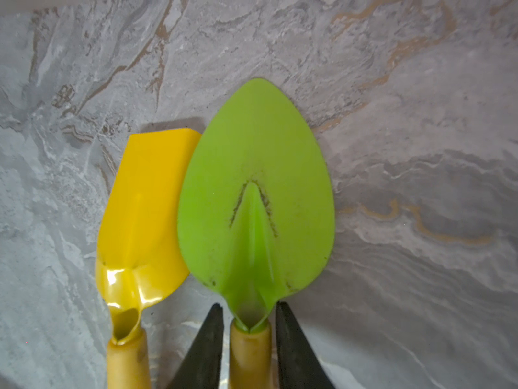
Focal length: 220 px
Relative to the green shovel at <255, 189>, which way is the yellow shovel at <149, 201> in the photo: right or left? left
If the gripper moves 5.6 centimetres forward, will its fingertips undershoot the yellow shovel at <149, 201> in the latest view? nope
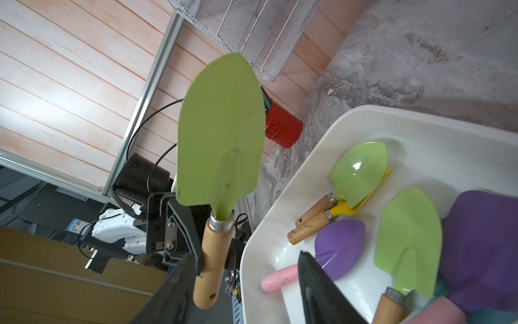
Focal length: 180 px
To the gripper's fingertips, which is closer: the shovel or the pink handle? shovel
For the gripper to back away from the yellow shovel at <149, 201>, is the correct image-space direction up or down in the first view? down
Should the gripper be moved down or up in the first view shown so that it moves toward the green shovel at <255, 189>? up
